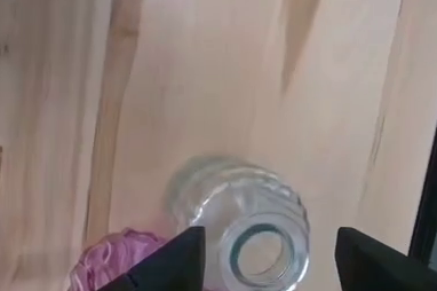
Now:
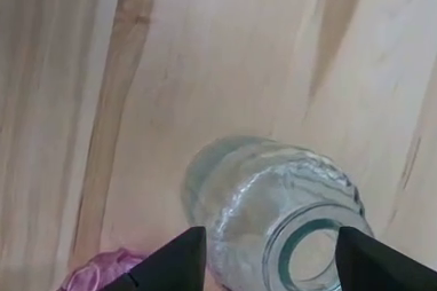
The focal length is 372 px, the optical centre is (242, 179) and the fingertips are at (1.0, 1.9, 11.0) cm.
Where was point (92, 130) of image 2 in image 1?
[95, 131]
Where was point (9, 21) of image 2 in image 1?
[19, 40]
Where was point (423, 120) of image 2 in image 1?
[384, 109]
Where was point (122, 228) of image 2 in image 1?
[126, 213]
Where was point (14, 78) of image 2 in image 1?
[26, 90]
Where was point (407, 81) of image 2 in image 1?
[367, 76]
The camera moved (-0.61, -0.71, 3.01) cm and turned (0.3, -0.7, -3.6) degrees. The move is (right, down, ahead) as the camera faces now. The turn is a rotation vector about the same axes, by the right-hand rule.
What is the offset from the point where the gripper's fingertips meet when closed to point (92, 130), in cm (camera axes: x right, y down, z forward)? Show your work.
Match in image 1: (95, 131)
Lens distortion: small, but there's too little parallax to triangulate reliably
Estimated depth ~ 17.2 cm
Right of the camera = (x - centre x) * depth / focal length = (92 - 242) * 17.2 / 372 = -6.9 cm
Down from the camera = (y - centre y) * depth / focal length = (130 - 179) * 17.2 / 372 = -2.3 cm
From the fingertips = (right, down, depth) - fingertips = (-6.9, -2.3, 17.2) - (1.0, 1.9, 11.0) = (-7.9, -4.2, 6.2) cm
Would the fingertips close on that exact spot? no
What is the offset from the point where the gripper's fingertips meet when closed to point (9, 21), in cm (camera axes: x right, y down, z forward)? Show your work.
Match in image 1: (19, 40)
Lens distortion: small
Without the rotation = (19, 40) rotated by (-0.3, 0.7, 3.6) degrees = (35, 30)
Disparity in x = 35 - 9 = 26 px
Pixels from centre = 35 - 242 = -207 px
Depth = (focal length * move right - pixels from centre * move ahead) / disparity = (372 * (-0.61) - (-207) * 3.01) / 26 = (-226.92 - (-623.07)) / 26 = 396.15 / 26 = 15.2 cm
Right of the camera ~ -9.7 cm
Down from the camera ~ -6.6 cm
From the fingertips = (right, down, depth) - fingertips = (-9.7, -6.6, 15.2) - (1.0, 1.9, 11.0) = (-10.7, -8.5, 4.2) cm
Would the fingertips close on that exact spot? no
